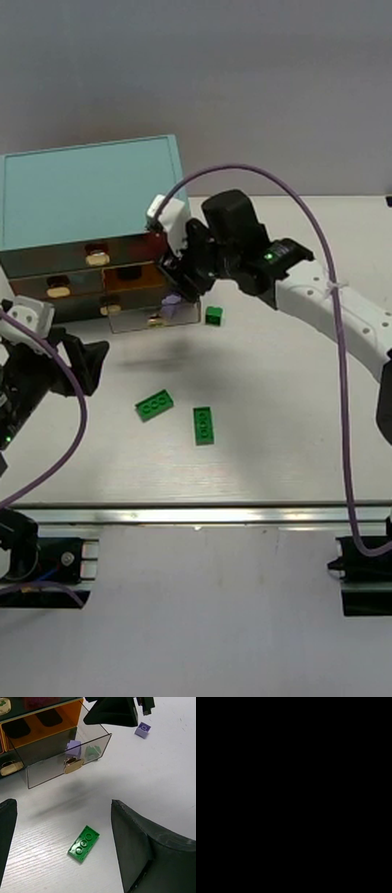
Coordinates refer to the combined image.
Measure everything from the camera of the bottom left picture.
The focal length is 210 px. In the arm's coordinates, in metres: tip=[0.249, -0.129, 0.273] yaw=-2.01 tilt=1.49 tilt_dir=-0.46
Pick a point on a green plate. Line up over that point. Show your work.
Green plate: at (83, 843)
Where the gripper would land: (44, 875)
Error right in the image ≈ 0.069 m
Error up in the image ≈ 0.058 m
Image right, in the arm's axes = (cos(yaw), sin(yaw)) = (cos(-2.01), sin(-2.01)) = (-0.425, -0.905)
Image up, in the arm's axes = (-sin(yaw), cos(yaw)) = (0.905, -0.425)
Move = error right × image right + error up × image up = 0.069 × (-0.425, -0.905) + 0.058 × (0.905, -0.425) = (0.023, -0.087) m
Target = tip + move = (0.249, -0.129) + (0.023, -0.087) = (0.272, -0.216) m
Distance to move = √(0.023² + (-0.087)²) = 0.090 m
Lined up before the move (within 0.02 m)? 0.090 ≥ 0.02, so no
